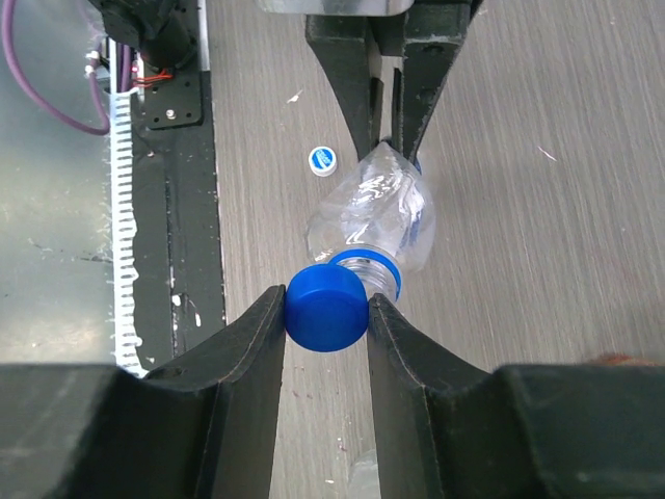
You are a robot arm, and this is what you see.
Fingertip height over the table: 29 centimetres
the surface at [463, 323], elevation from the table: 0 centimetres
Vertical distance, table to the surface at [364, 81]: 28 centimetres
